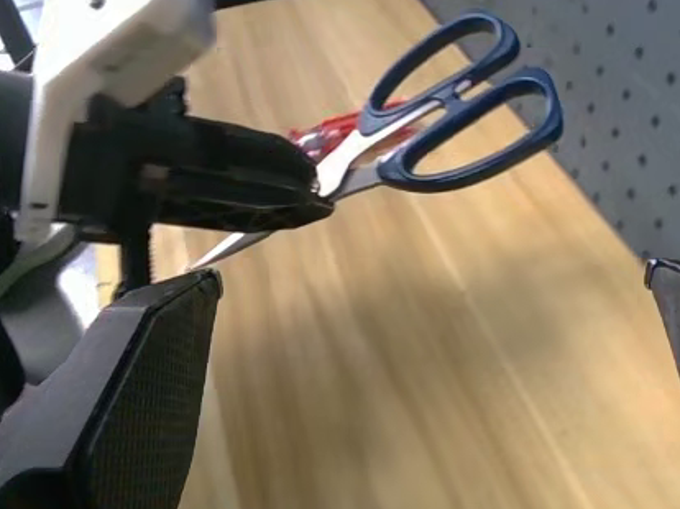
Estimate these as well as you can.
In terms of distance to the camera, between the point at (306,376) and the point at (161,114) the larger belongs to the point at (306,376).
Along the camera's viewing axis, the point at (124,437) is 71 millimetres out.
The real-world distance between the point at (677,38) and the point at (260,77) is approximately 300 millimetres.
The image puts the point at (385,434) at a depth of 287 millimetres.
